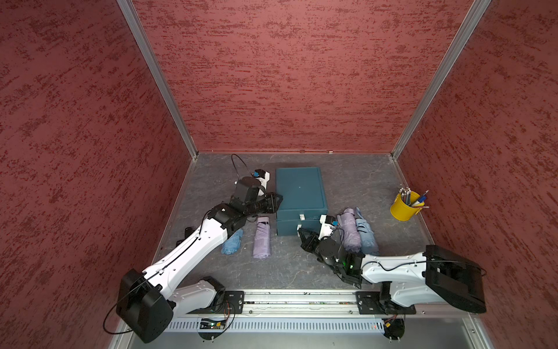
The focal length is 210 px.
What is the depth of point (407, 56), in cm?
85.5
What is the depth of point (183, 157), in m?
1.17
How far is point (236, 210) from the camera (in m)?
0.59
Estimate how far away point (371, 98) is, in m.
1.00
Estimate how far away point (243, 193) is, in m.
0.58
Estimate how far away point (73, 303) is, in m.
0.56
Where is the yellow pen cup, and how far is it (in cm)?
(402, 211), 92.1 cm
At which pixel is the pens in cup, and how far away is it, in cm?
(406, 192), 85.5 cm
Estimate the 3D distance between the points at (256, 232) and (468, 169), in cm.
85.3
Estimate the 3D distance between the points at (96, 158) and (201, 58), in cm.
53.2
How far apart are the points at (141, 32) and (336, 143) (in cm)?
99.6
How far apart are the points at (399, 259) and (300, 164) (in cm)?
74.3
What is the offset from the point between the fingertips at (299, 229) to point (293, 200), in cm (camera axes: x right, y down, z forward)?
-2.5, -11.6, -3.6
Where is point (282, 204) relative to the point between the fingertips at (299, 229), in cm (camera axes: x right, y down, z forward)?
-6.6, -10.1, -4.9
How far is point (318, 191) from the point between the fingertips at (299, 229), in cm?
16.5
